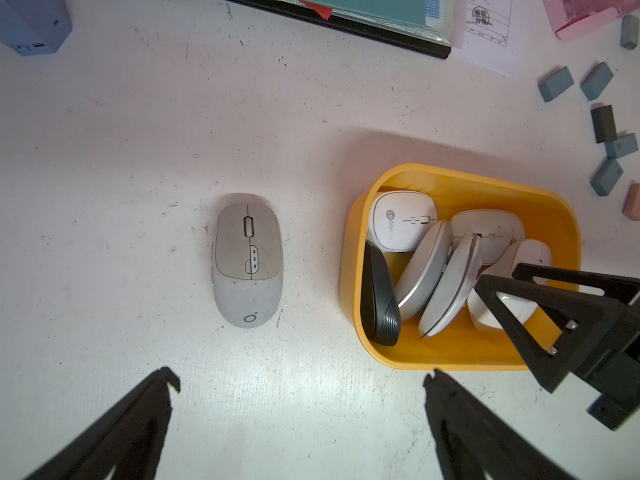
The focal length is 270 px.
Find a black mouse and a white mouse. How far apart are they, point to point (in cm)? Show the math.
Black mouse: at (380, 314), depth ~ 23.2 cm
White mouse: at (247, 251), depth ~ 23.0 cm
Difference in the image plane ~ 12.6 cm
Depth difference = 23.2 - 23.0 = 0.2 cm
Total distance = sqrt(difference in the image plane**2 + depth difference**2) = sqrt(12.6**2 + 0.2**2) = 12.6 cm
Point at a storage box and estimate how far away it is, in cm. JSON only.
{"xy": [463, 349], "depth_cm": 26.4}
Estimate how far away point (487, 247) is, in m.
0.289
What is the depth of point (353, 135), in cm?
28.9
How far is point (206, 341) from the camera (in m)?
0.252
